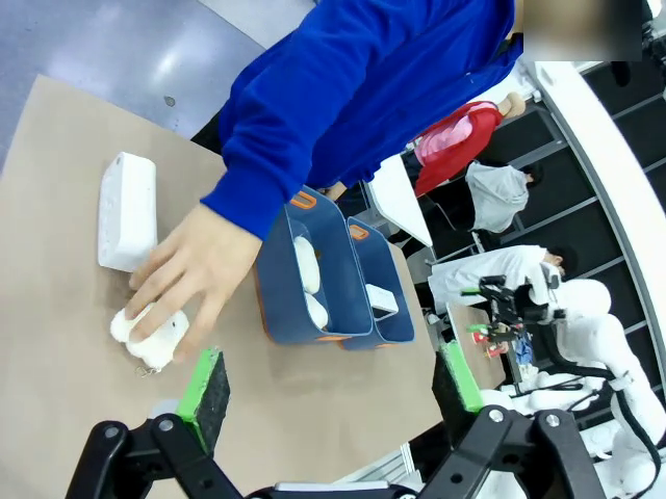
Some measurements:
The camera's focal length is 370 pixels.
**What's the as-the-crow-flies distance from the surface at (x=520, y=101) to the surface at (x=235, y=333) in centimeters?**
Approx. 275 centimeters.

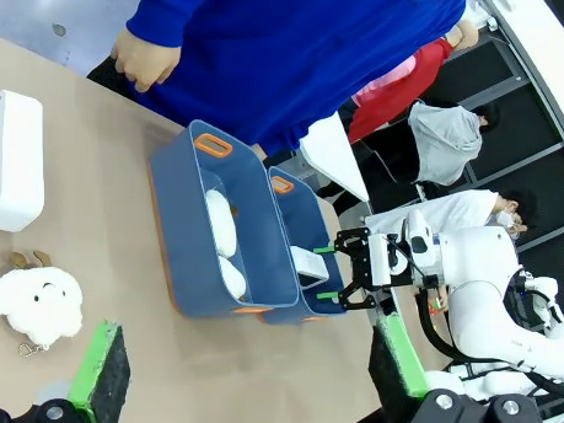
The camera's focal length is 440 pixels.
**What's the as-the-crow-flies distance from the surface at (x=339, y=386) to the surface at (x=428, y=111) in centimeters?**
Approx. 303 centimeters.

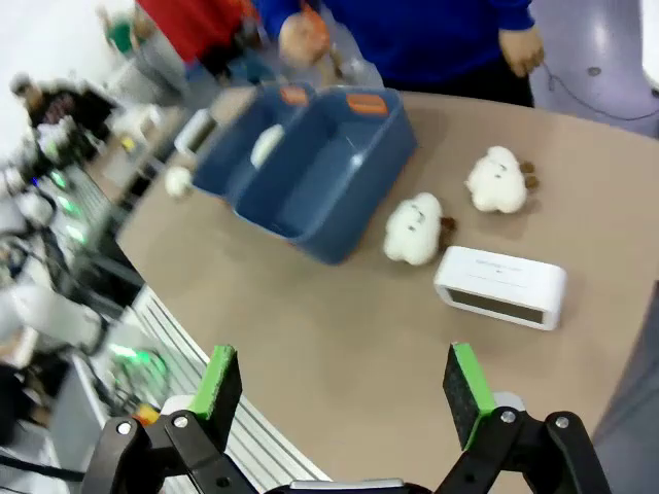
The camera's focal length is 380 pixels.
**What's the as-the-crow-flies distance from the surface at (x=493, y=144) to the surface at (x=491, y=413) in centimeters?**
Approx. 51 centimeters.

